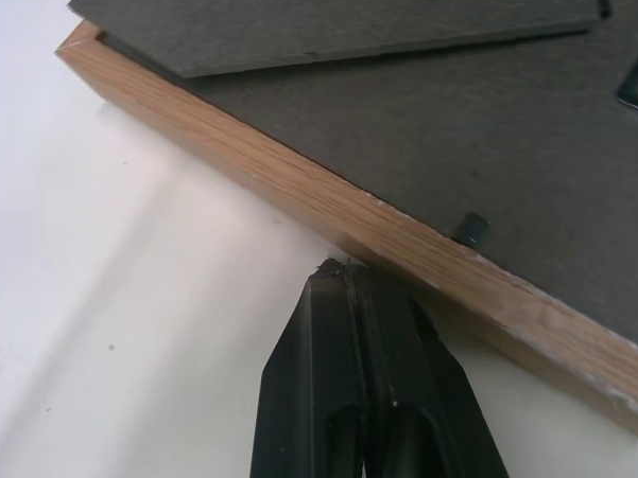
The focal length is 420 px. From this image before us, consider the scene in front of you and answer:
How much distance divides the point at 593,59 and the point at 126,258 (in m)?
0.120

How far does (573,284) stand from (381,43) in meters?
0.061

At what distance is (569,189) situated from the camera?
79mm

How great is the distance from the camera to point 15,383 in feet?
0.349

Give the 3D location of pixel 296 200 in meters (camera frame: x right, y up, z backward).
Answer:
(-0.005, 0.008, -0.087)

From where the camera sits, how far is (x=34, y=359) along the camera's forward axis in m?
0.107

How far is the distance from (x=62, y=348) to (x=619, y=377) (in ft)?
0.402

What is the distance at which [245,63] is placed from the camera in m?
0.094

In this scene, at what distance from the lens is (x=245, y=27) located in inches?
3.82

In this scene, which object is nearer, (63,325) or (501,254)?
(501,254)

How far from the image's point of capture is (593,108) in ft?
0.274

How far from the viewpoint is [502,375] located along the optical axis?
8.5cm

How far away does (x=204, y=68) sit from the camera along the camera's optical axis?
0.315 ft

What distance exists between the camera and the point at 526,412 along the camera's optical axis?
0.275ft

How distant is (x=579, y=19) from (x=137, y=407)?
0.131 meters

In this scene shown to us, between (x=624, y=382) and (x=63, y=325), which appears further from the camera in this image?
(x=63, y=325)

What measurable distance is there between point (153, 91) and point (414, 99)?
0.205 feet

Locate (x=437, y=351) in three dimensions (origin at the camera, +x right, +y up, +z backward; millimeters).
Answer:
(18, -18, -65)

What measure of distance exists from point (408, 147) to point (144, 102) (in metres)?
0.064

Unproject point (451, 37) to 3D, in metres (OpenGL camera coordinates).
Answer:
(0.028, 0.043, -0.089)
